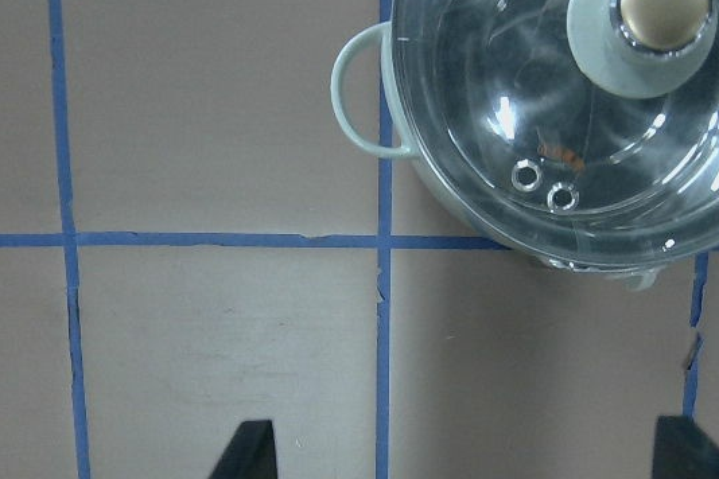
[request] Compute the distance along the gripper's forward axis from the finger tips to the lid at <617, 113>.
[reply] 283 millimetres
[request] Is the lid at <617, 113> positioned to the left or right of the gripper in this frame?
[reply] right
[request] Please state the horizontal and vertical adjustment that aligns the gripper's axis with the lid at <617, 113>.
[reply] 113 millimetres to the right / 95 millimetres up
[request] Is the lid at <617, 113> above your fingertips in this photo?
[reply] yes
